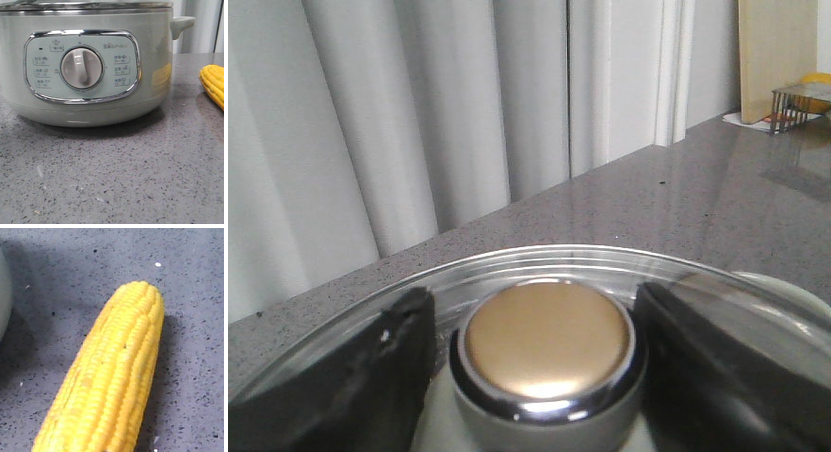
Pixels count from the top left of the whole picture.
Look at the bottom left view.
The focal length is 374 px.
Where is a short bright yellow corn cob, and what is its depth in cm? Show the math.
Position in the image: (105, 388)
Opposite edges: (67, 373), (144, 411)
Size in pixels = √((144 − 67)² + (411 − 373)²) = 86 px
Real size ≈ 4.9 cm
Depth = focal length × real size ÷ size in pixels = 374 × 4.9 ÷ 86 = 21.3 cm
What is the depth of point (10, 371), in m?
0.275
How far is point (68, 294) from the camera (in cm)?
32.8
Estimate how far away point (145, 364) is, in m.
0.220
